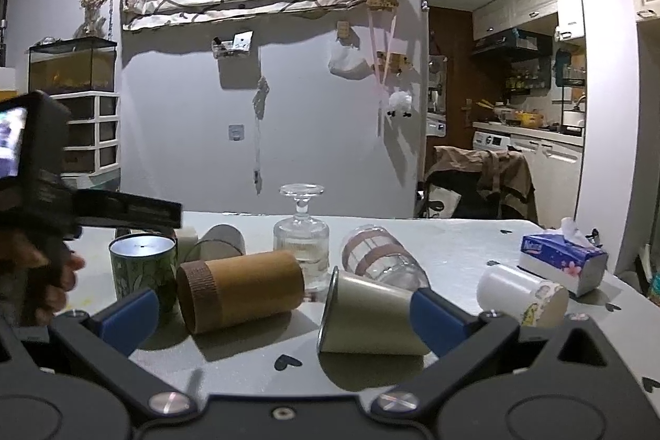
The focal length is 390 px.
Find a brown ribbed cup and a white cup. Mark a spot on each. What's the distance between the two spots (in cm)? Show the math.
Brown ribbed cup: at (224, 293), depth ≈ 35.4 cm
White cup: at (536, 302), depth ≈ 31.4 cm
Gap across the image ≈ 30.1 cm
Depth gap = 35.4 - 31.4 = 4.0 cm
Total distance = √(gap across the image² + depth gap²) = √(30.1² + 4.0²) = 30.4 cm
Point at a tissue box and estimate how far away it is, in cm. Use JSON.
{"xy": [576, 266], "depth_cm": 39.1}
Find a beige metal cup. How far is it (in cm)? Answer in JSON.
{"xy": [367, 314], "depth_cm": 30.7}
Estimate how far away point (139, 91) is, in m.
1.348
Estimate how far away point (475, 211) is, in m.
1.293
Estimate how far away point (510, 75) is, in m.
3.093
